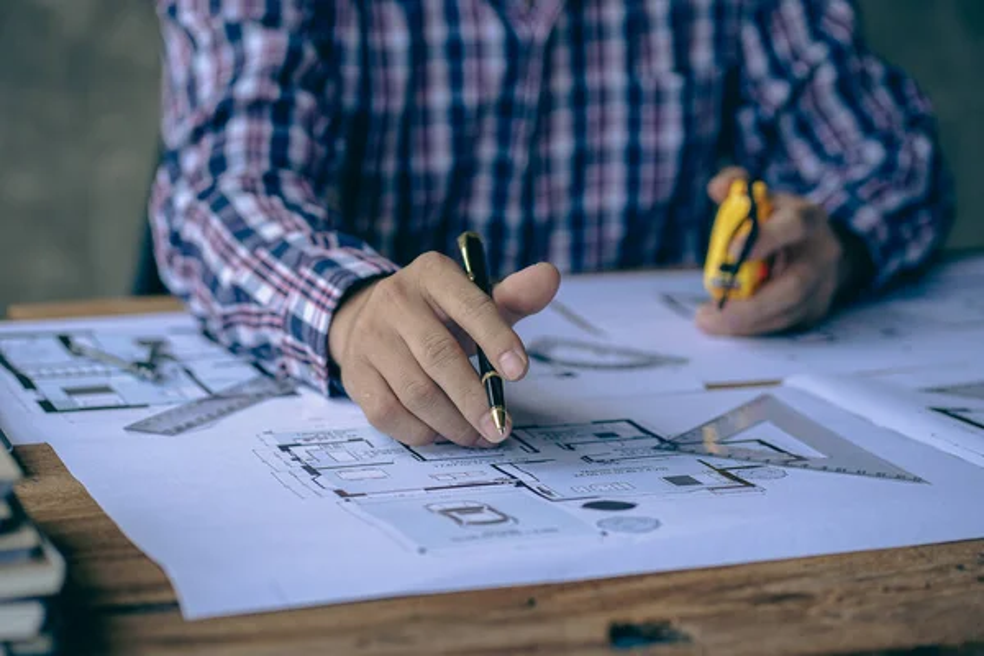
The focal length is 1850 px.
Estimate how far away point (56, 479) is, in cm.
101.1
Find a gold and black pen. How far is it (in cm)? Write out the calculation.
Position in the image: (484, 284)
Edges: (469, 232), (501, 433)
Apparent size = sqrt((501 - 469)^2 + (433 - 232)^2) = 204 px
True size ≈ 12.5 cm
Depth = focal length * true size / apparent size = 1850 * 12.5 / 204 = 113.4 cm
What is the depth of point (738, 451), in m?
1.081
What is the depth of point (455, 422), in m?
1.075
